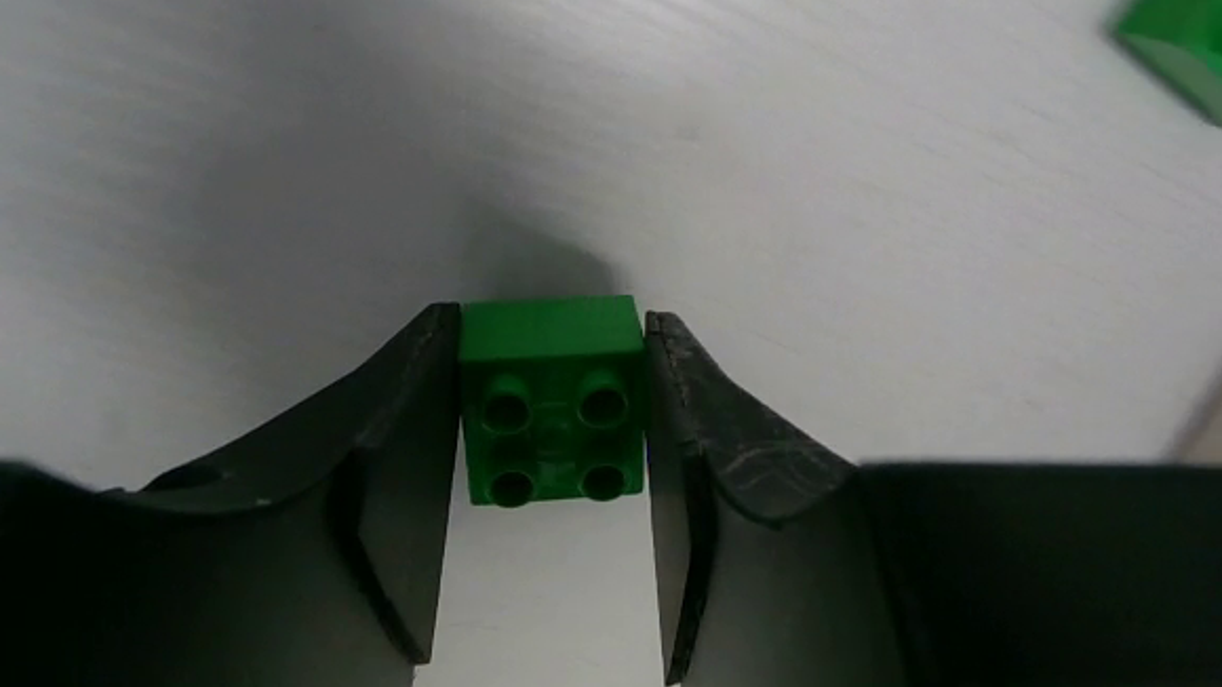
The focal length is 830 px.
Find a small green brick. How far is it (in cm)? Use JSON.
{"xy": [550, 369], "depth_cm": 13.4}
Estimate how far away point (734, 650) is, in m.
0.06
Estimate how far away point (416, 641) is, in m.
0.10
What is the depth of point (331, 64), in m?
0.14
